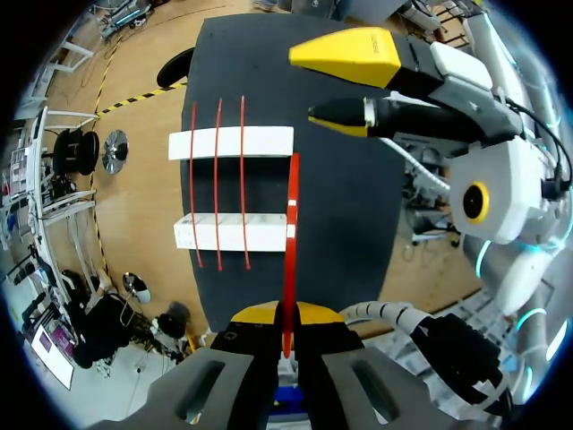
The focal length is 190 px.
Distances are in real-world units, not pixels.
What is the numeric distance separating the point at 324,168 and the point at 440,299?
293.4cm

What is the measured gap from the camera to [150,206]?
3.880 feet

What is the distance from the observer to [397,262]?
1630mm

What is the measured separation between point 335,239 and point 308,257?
10.0 cm

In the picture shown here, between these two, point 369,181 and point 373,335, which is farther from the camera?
point 373,335

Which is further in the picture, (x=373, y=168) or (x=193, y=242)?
(x=373, y=168)

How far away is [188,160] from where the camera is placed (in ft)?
1.474

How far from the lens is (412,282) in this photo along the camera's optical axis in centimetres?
175.1

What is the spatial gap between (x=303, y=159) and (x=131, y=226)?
157.7 cm

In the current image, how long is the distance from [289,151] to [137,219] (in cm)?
150.8

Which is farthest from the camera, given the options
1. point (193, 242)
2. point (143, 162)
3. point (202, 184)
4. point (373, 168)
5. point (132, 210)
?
point (132, 210)

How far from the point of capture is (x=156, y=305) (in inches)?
56.88

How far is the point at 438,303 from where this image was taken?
6.601ft

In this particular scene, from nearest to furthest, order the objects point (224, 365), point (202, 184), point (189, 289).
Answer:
point (224, 365) → point (202, 184) → point (189, 289)

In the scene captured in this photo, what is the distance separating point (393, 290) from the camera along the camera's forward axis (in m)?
1.733

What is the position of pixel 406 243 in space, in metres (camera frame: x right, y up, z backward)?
(1.119, -0.211, -1.581)

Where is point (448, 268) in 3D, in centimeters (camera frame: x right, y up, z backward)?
(211.3, -62.7, -182.5)

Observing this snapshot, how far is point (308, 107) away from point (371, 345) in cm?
232.4

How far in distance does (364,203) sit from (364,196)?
2.2 cm

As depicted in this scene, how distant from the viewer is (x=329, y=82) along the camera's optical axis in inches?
17.17

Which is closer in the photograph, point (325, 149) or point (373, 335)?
point (325, 149)

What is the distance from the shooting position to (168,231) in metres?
1.259

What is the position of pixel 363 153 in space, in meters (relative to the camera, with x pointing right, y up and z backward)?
(0.217, 0.202, -0.510)
